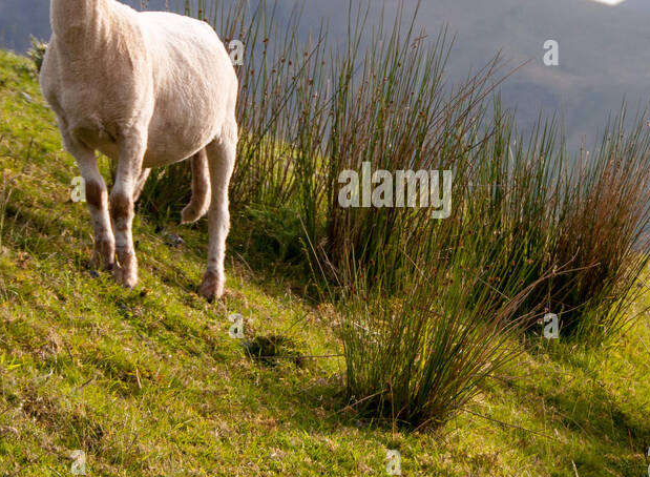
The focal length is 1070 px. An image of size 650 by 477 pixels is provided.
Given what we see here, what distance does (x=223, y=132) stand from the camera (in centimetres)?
721

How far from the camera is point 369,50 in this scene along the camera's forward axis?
25.6 feet

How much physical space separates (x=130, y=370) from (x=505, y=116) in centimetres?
417

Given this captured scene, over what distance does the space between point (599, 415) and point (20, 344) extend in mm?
3939

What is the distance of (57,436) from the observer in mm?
4944

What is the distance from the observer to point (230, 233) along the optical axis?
8.12 metres

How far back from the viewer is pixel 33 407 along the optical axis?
199 inches

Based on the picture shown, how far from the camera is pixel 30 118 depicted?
8.70 metres

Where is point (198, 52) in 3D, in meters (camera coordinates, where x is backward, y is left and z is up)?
(-6.90, 0.80, 1.19)

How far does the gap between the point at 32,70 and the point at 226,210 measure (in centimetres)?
384

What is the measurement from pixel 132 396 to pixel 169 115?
185 cm

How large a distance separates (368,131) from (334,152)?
0.30 m

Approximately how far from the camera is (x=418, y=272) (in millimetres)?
6251

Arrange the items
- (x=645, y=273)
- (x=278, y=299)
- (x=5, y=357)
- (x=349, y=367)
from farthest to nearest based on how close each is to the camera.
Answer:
(x=645, y=273), (x=278, y=299), (x=349, y=367), (x=5, y=357)

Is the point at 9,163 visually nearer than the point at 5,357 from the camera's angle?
No

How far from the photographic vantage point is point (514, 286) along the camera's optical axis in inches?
307

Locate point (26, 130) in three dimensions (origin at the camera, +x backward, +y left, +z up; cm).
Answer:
(-825, 224, 81)

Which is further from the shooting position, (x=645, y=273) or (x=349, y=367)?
(x=645, y=273)

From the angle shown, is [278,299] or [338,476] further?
[278,299]

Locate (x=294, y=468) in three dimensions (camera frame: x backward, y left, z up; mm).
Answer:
(-5489, 153, -1170)

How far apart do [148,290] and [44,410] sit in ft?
5.39

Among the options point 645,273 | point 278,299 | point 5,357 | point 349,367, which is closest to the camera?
point 5,357

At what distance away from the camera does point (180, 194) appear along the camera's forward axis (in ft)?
26.4
